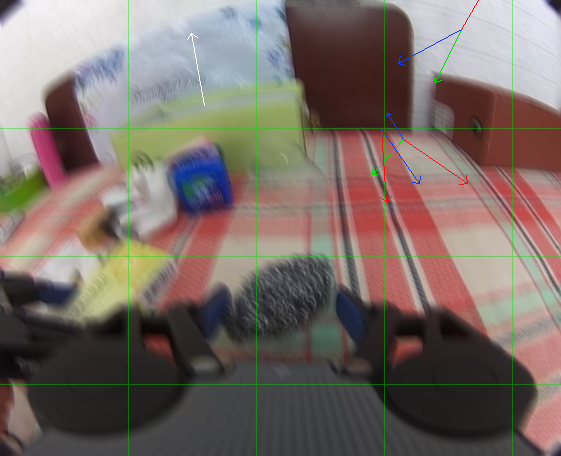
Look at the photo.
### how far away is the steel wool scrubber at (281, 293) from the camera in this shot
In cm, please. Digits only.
13.3

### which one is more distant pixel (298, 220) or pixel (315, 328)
pixel (298, 220)

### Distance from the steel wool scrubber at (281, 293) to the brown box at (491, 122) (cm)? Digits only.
34.0

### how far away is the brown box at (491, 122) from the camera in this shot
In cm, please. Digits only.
23.7

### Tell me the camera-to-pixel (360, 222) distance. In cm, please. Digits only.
23.5

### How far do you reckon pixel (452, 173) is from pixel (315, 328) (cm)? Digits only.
27.0

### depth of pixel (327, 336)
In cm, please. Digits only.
15.2

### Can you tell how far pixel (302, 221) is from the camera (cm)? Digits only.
24.7

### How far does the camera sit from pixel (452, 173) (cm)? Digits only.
27.9

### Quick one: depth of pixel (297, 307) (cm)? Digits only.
13.1

